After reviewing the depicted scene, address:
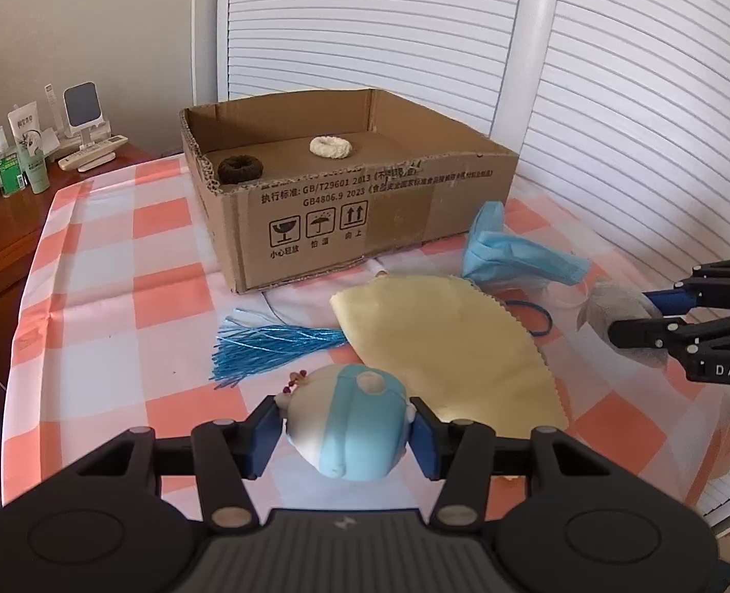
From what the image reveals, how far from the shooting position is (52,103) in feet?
1.598

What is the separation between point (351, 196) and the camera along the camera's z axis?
0.235m

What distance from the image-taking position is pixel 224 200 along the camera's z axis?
19.0 cm

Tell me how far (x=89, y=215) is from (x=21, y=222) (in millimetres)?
236

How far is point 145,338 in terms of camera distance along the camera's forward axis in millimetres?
206

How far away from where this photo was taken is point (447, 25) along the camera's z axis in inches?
18.62

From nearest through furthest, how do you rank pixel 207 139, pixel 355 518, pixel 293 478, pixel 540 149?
pixel 355 518 < pixel 293 478 < pixel 207 139 < pixel 540 149

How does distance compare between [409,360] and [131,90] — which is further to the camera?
[131,90]

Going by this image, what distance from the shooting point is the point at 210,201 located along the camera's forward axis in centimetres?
21.3

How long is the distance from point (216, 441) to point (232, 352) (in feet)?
0.423

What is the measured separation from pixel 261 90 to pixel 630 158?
765 millimetres

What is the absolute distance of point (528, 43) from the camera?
0.388 metres

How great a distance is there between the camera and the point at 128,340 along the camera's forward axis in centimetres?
20.3

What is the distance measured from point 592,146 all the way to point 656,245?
0.525 ft

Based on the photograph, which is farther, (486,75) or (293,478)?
(486,75)

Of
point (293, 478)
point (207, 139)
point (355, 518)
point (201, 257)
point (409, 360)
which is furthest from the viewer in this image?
point (207, 139)

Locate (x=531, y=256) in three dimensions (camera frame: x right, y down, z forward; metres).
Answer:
(0.111, -0.027, 0.239)

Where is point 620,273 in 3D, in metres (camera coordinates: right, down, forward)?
(0.254, -0.026, 0.319)

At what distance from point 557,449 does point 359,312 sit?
14.8 cm

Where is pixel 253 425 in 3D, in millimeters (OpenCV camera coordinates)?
(-33, 38, 105)

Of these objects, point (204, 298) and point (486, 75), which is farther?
point (486, 75)

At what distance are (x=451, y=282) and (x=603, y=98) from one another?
371 mm

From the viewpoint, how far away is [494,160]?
280 mm
